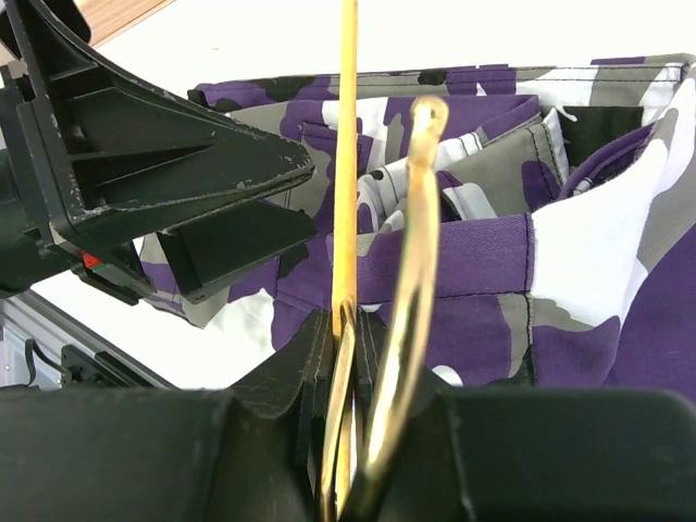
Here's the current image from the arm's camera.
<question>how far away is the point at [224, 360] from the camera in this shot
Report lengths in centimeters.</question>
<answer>About 41.8 centimeters.</answer>
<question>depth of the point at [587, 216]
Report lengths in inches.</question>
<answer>About 5.6 inches.</answer>
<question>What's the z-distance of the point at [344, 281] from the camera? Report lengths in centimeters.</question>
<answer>About 12.1 centimeters.</answer>
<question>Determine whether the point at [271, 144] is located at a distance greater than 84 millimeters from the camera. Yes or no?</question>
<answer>Yes.</answer>
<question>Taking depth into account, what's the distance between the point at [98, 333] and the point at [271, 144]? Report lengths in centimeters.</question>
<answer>About 49.7 centimeters.</answer>
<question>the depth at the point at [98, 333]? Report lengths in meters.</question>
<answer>About 0.540 meters.</answer>
